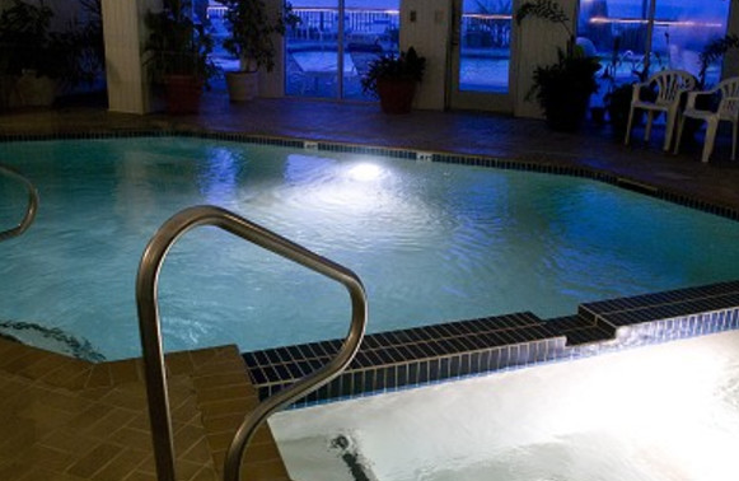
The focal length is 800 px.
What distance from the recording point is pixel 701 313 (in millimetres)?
4172

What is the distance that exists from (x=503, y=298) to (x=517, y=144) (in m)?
4.35

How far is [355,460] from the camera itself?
3143mm

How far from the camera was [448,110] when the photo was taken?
11.7 meters

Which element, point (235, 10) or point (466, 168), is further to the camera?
point (235, 10)

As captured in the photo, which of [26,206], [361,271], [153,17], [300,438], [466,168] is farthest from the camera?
[153,17]

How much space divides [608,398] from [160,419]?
2.55 meters

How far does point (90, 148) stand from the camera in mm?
8915

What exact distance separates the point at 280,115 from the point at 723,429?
8029 millimetres

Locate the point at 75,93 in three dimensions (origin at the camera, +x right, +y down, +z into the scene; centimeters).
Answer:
(-442, -221, 1205)

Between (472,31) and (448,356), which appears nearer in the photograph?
(448,356)

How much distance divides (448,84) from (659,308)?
7.92 m

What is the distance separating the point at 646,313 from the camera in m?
4.11

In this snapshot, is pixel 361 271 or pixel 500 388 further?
pixel 361 271

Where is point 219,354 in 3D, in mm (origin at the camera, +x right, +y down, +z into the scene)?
(-623, 473, 3307)

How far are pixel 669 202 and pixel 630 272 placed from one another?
173 cm

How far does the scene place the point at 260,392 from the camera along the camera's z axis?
10.4ft

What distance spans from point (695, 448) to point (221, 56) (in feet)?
37.4

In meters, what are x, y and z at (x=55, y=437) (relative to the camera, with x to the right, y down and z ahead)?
(-1.03, 0.64, 2.61)

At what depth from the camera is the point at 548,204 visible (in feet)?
23.1

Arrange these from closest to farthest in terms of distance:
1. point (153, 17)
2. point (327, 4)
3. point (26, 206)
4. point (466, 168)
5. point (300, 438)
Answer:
1. point (300, 438)
2. point (26, 206)
3. point (466, 168)
4. point (153, 17)
5. point (327, 4)

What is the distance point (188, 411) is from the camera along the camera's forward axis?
2816 millimetres

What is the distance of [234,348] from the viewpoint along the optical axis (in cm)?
338
